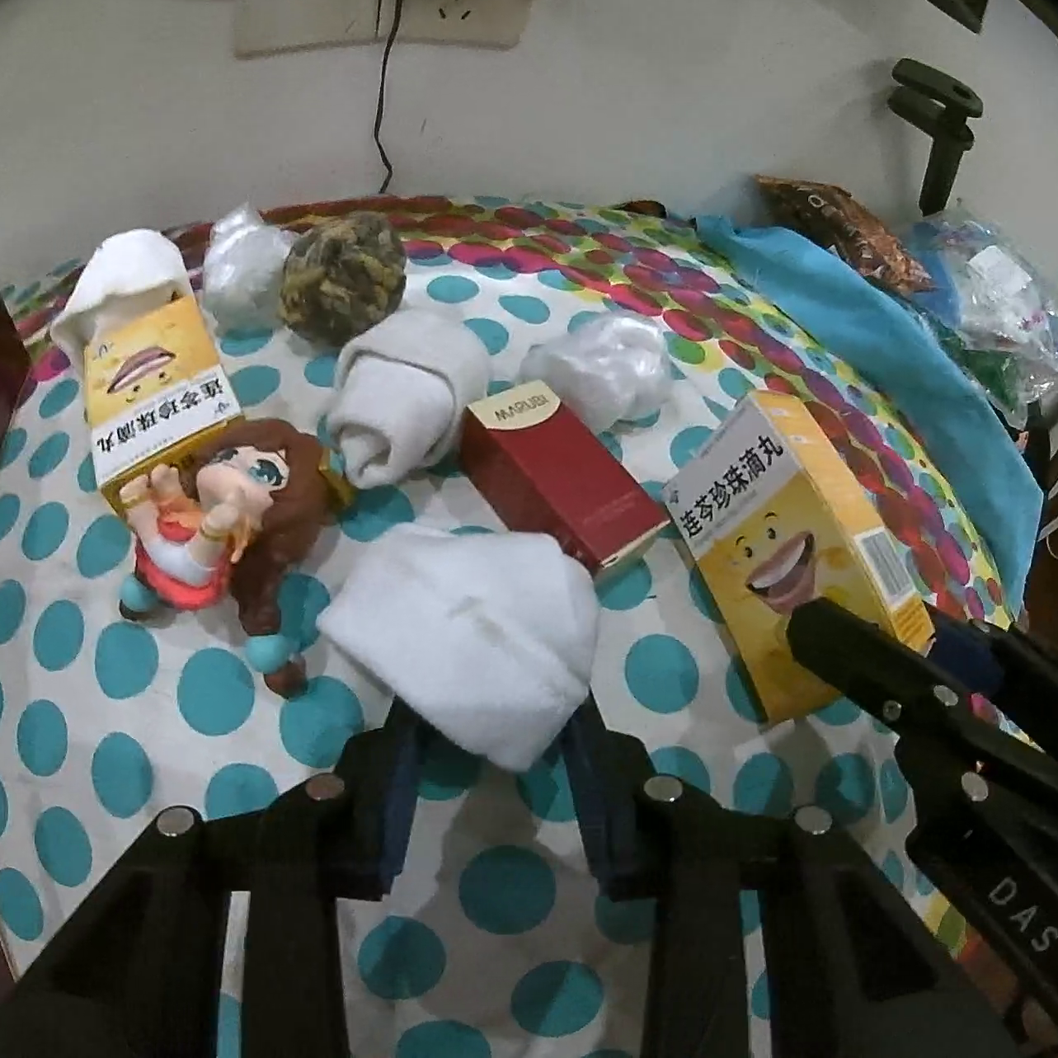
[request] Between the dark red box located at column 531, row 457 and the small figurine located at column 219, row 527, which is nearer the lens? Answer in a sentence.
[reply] Of the small figurine located at column 219, row 527 and the dark red box located at column 531, row 457, nearest the camera position is the small figurine.
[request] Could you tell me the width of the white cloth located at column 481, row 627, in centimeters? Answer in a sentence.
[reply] To grasp the white cloth located at column 481, row 627, the gripper must open about 5.6 centimeters.
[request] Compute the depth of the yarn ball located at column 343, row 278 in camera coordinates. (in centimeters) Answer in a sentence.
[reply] The camera sees the yarn ball located at column 343, row 278 at a depth of 15.7 centimeters.
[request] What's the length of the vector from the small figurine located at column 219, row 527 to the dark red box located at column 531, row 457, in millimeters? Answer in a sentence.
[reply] Measured in 3D, the distance from the small figurine located at column 219, row 527 to the dark red box located at column 531, row 457 is 83 millimeters.
